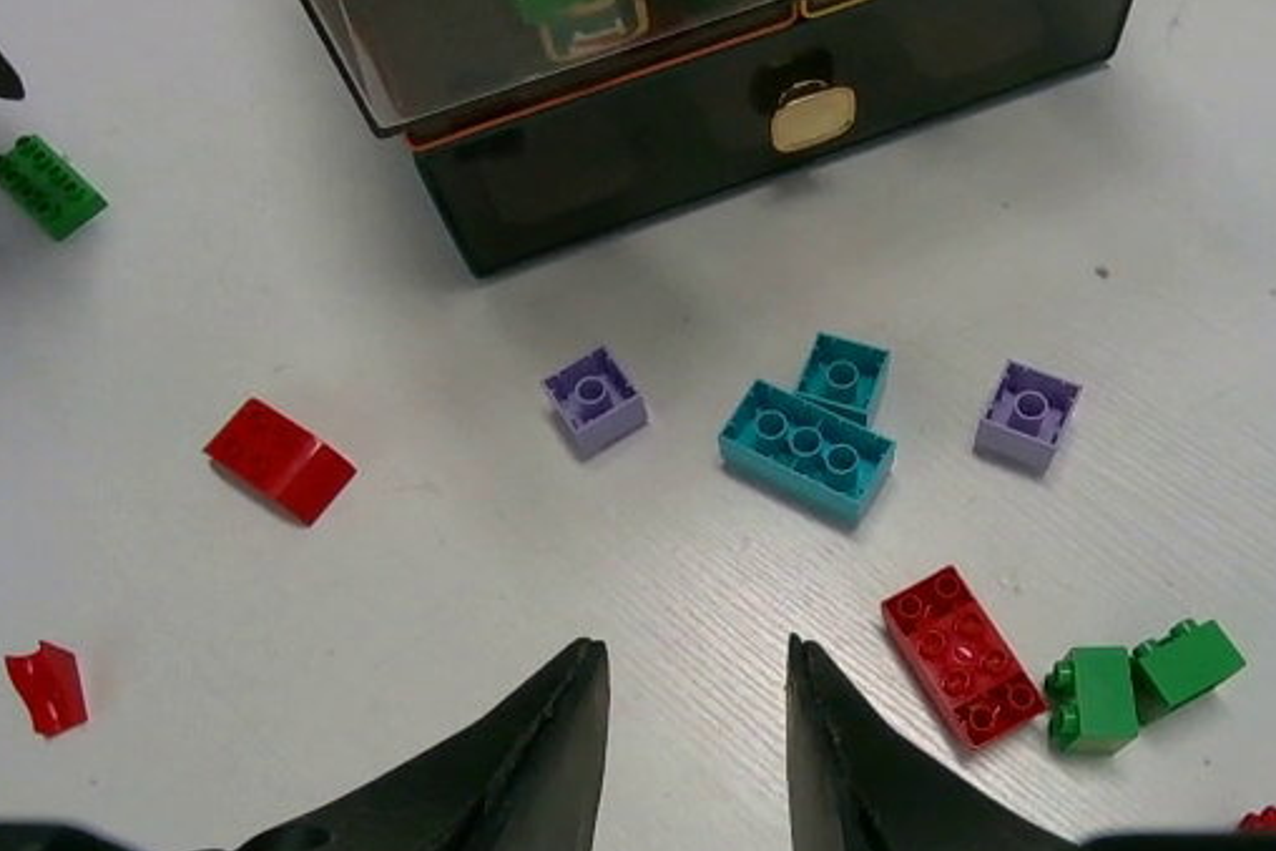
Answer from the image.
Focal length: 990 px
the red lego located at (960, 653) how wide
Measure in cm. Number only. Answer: 3.4
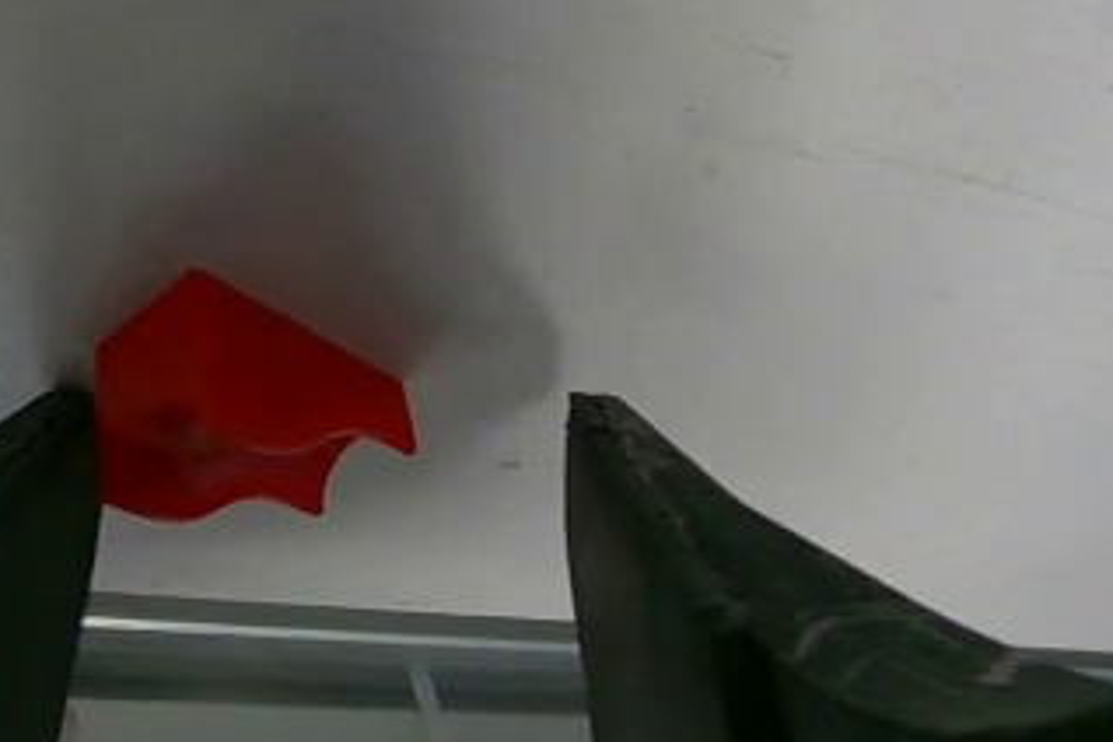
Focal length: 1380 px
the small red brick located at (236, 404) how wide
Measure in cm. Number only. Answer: 2.1
